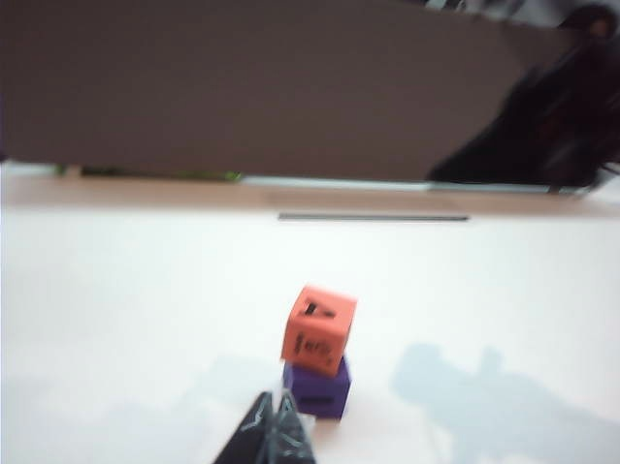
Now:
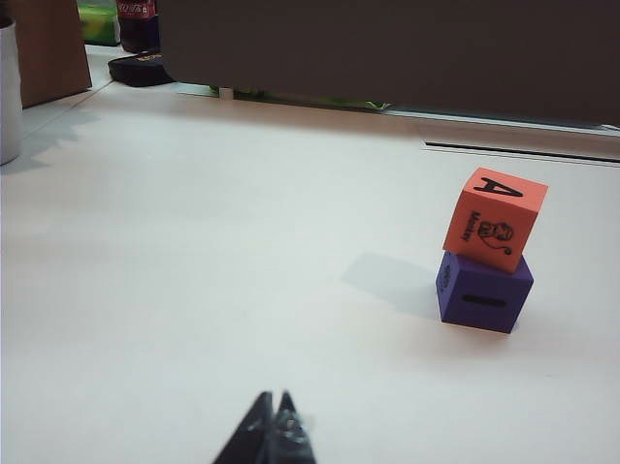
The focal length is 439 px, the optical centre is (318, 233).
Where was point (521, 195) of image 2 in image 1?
[335, 314]
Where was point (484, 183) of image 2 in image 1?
[306, 307]
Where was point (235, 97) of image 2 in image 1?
[83, 176]
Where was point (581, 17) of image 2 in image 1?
[397, 100]
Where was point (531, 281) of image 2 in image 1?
[350, 381]
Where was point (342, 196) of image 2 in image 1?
[199, 290]
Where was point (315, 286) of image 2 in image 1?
[172, 405]
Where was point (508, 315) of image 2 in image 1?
[337, 407]
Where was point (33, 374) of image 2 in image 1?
out of view
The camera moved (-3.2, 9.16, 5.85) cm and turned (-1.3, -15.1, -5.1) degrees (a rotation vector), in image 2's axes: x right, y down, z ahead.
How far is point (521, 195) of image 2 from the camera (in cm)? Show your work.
Same point in image 1: (335, 314)
Lens distortion: small
Corrected for the turn = (335, 314) rotated by (1.3, 15.1, 5.1) degrees = (447, 314)
Shift in y = 314 - 195 = 119 px
Pixels from centre = 314 - 233 = 81 px
Depth = (focal length · move down - pixels from centre · move ahead) / shift = (439 · 9.16 - 81 · 5.85) / 119 = (4021.24 - 473.85) / 119 = 3547.39 / 119 = 29.8 cm
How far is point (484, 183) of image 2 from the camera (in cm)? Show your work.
Same point in image 1: (306, 307)
Lens distortion: small
Corrected for the turn = (306, 307) rotated by (1.3, 15.1, 5.1) degrees = (417, 302)
Shift in y = 302 - 183 = 119 px
Pixels from centre = 302 - 233 = 69 px
Depth = (focal length · move down - pixels from centre · move ahead) / shift = (439 · 9.16 - 69 · 5.85) / 119 = (4021.24 - 403.65) / 119 = 3617.59 / 119 = 30.4 cm
